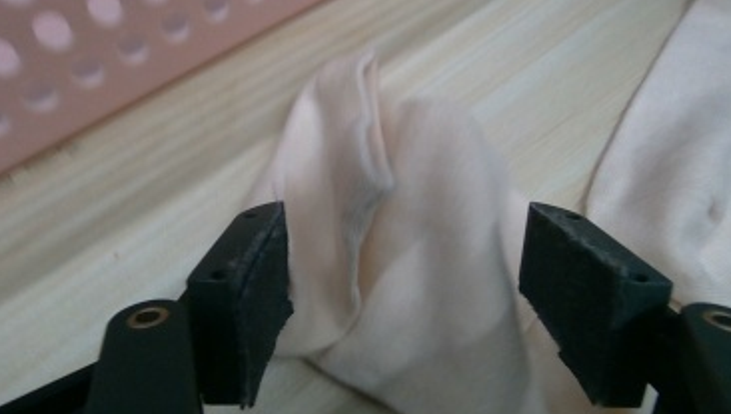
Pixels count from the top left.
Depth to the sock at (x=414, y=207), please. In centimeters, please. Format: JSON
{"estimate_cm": 12}
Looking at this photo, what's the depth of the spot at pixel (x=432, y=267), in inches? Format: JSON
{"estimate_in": 4}
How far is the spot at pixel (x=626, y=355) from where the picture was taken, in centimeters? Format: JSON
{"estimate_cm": 7}
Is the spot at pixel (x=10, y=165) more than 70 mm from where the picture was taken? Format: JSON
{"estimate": true}
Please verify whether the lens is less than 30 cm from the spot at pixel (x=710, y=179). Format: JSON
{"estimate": true}
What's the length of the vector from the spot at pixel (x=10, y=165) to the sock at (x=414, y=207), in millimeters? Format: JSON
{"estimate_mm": 130}
